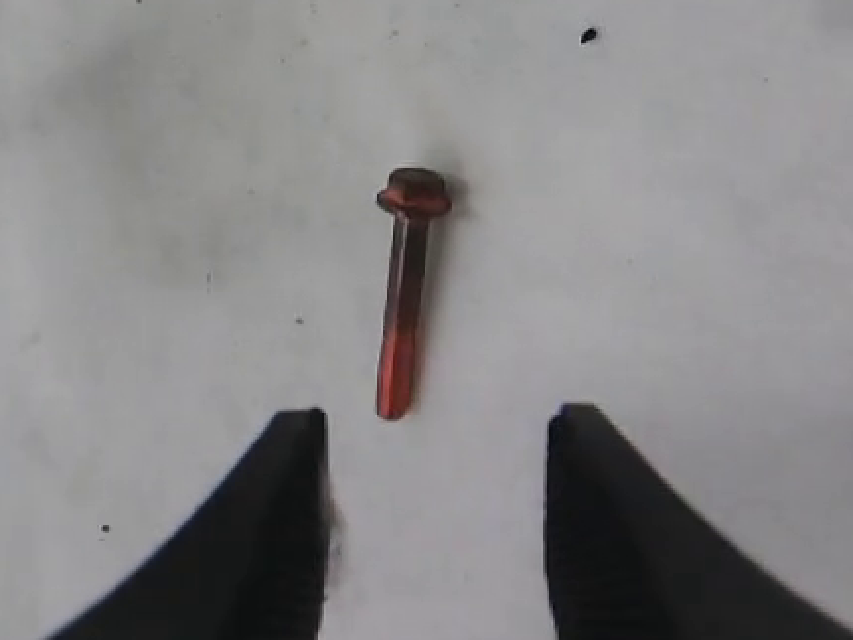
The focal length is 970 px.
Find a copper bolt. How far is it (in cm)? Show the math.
Pixel: (405, 297)
Opposite edges: (414, 168), (414, 398)
Size in pixels = 398 - 168 = 230 px
True size: about 6.9 cm
Distance = focal length * true size / size in pixels = 970 * 6.9 / 230 = 29.1 cm
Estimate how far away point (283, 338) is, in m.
0.318
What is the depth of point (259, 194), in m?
0.319
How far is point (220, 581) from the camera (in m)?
0.079
